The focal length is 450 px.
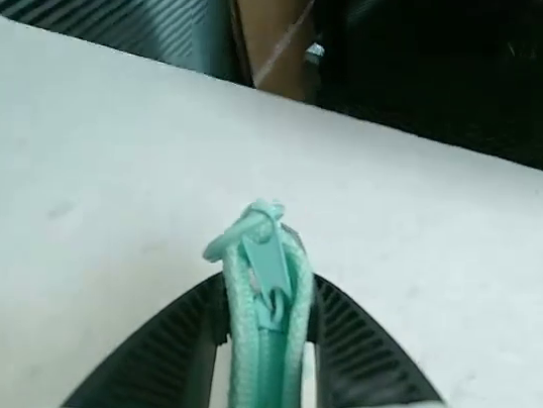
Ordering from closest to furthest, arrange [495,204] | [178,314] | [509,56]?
[178,314] < [495,204] < [509,56]

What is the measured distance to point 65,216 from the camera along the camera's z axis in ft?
1.29

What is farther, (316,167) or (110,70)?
(110,70)

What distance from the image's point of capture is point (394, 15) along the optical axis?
49.9cm

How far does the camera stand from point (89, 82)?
0.51 meters

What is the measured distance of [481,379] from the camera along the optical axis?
29.3 cm

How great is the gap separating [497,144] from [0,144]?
548 mm

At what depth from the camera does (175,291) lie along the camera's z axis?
1.127 ft

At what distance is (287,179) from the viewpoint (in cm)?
41.0

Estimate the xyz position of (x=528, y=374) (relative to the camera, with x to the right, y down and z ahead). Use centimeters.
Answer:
(16.9, 11.2, 29.3)

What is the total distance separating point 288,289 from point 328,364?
3.4 cm

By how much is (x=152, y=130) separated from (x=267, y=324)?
367 mm

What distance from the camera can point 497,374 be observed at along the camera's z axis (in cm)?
29.4

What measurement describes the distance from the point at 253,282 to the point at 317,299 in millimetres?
19

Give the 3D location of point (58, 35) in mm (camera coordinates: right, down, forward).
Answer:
(-258, -203, 566)

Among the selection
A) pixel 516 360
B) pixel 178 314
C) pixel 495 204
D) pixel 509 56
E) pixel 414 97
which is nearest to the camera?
pixel 178 314

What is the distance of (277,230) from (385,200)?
0.27 metres

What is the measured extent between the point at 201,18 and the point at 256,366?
41.59 inches

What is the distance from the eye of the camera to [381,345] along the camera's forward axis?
4.04 inches

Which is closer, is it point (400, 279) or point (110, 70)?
point (400, 279)

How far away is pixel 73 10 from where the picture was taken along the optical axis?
77.7 cm

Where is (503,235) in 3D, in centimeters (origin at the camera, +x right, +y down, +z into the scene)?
(18.6, 2.6, 36.2)
